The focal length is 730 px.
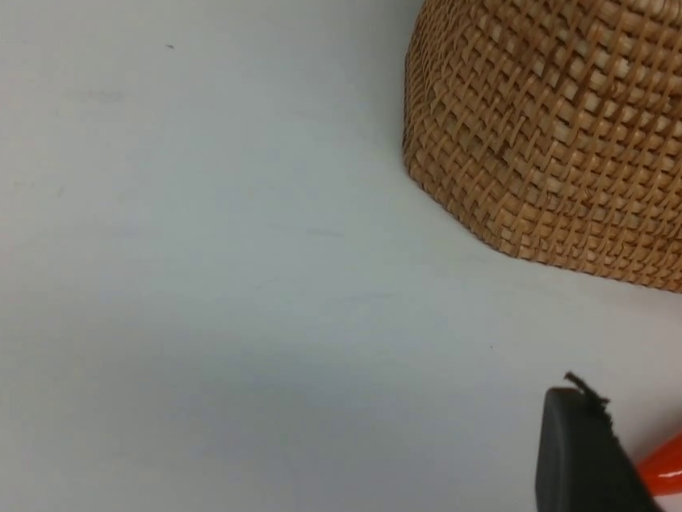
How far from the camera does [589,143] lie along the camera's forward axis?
264 mm

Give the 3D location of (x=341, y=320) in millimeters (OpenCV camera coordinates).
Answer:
(0, 23, 261)

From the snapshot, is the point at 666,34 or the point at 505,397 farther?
the point at 505,397

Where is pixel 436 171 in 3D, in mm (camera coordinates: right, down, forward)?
(41, -37, 314)

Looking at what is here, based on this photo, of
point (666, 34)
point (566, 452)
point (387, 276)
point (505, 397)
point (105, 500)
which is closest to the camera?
point (566, 452)

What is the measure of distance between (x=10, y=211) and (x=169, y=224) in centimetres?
5.2

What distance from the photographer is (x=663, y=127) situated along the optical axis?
0.258 metres

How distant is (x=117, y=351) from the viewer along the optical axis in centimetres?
22.9

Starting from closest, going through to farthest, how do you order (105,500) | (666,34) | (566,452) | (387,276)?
(566,452), (105,500), (666,34), (387,276)

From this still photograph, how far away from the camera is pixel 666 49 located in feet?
0.778

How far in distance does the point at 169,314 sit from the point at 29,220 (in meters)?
0.060

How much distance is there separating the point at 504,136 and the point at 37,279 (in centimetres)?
17.4

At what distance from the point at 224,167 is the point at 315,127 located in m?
0.055

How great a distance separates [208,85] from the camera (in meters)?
0.336

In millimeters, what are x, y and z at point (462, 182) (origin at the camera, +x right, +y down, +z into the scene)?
(51, -31, 304)

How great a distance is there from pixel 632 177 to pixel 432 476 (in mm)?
137

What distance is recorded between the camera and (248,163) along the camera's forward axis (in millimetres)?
306

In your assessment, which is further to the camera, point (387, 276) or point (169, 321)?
point (387, 276)

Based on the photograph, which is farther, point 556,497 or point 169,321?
point 169,321

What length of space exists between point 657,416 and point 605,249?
0.072 meters

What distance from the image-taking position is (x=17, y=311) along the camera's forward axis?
231 mm

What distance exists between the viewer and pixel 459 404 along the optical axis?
249 millimetres

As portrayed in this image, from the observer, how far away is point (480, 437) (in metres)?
0.242
